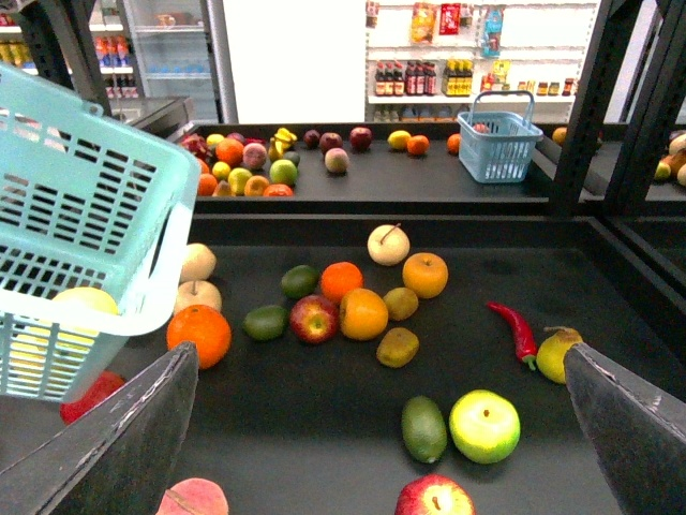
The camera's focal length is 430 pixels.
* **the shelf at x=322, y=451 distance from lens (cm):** 55.0
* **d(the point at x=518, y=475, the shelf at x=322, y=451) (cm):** 24.4
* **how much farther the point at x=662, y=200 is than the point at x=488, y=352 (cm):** 36.8
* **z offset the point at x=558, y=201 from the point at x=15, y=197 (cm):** 46.2
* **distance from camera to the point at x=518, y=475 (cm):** 51.7
